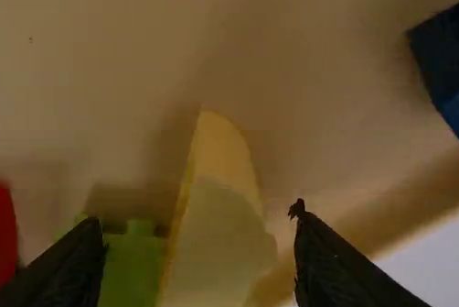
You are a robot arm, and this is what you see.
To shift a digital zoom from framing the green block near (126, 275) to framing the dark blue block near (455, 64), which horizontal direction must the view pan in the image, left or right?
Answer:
right
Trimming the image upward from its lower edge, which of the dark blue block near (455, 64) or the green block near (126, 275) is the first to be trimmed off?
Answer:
the green block
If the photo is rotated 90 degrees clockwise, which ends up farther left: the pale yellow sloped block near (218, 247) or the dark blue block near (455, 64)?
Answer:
the pale yellow sloped block
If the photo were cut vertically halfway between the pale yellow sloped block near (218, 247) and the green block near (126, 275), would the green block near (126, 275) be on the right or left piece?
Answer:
left
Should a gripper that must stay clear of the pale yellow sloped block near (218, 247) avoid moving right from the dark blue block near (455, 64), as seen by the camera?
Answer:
no
